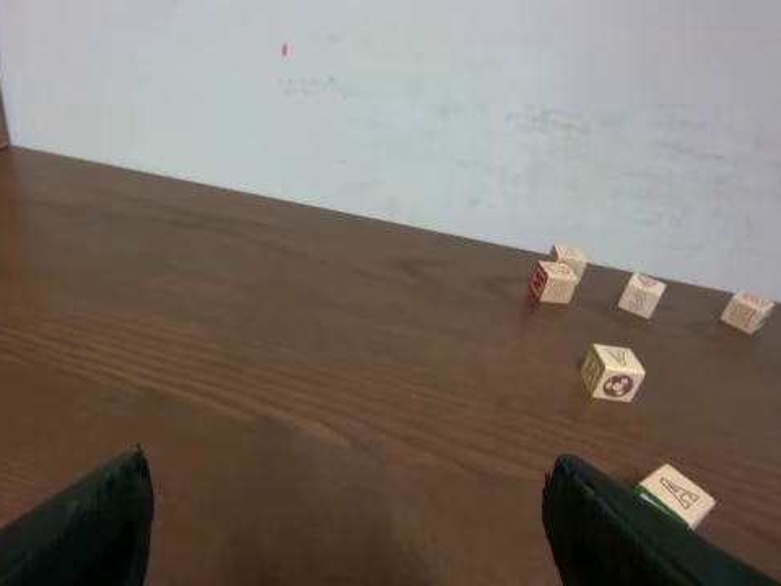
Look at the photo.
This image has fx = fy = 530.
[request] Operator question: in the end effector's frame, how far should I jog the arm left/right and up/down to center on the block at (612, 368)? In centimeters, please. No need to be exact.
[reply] 19 cm right; 14 cm down.
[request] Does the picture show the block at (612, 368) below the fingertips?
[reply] No.
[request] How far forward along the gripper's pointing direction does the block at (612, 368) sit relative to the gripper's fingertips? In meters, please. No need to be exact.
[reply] Approx. 0.25 m.
